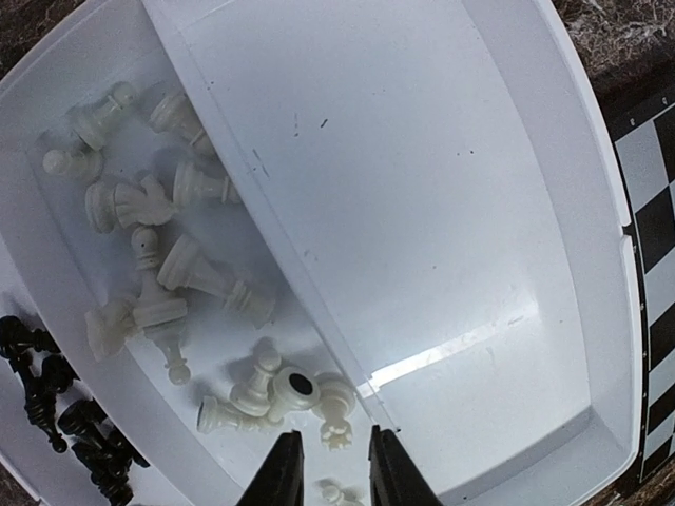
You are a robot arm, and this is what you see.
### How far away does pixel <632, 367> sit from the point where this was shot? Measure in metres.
That's 0.103 metres.

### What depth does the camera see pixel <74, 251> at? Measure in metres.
It's about 0.116 metres away.

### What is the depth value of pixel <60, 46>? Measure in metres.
I'd say 0.077 metres.

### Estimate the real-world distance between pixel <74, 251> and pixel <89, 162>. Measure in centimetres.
~3.5 centimetres

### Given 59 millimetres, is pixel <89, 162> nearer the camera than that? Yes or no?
No.

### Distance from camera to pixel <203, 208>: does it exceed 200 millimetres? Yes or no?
No.

